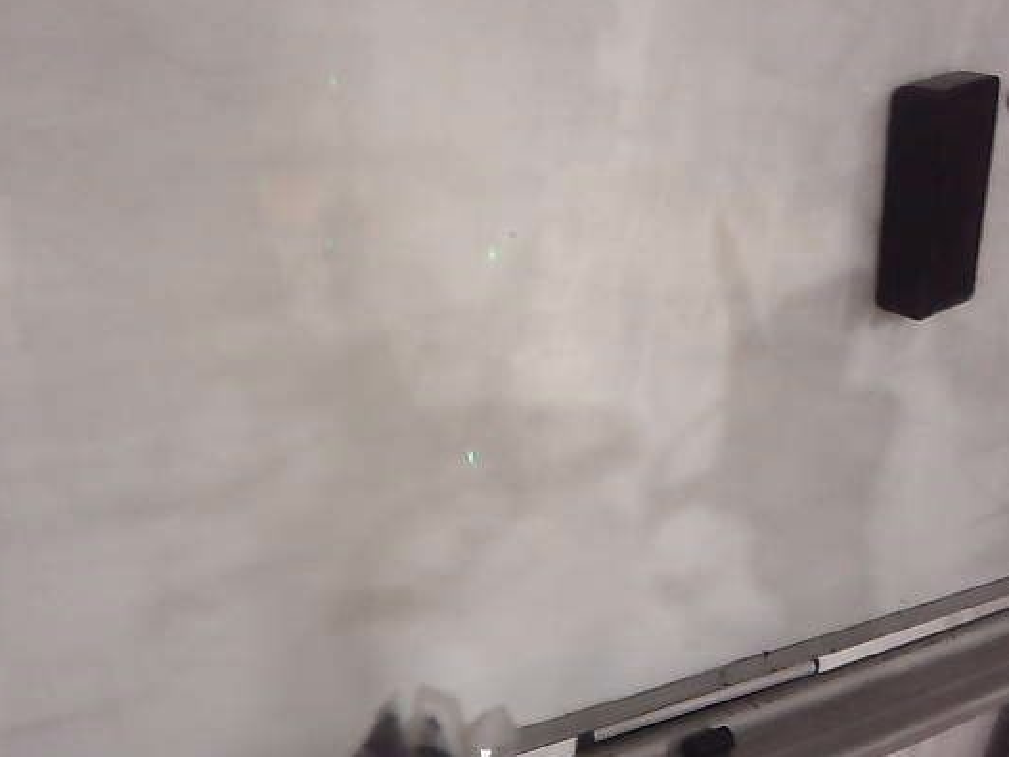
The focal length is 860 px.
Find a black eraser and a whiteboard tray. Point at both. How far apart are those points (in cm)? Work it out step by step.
Black eraser: pixel (935, 194), depth ≈ 45.0 cm
Whiteboard tray: pixel (893, 688), depth ≈ 62.0 cm
Gap across the image ≈ 31.8 cm
Depth gap = 62.0 − 45.0 = 17.0 cm
Straight-line distance = √(gap across the image² + depth gap²) = √(31.8² + 17.0²) = 36.1 cm
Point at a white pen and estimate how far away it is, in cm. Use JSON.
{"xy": [701, 702], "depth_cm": 56.6}
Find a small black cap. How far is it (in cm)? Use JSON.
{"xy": [705, 742], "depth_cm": 54.6}
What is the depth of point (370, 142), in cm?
33.4
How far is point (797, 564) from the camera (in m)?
0.564
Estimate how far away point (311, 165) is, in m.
0.328
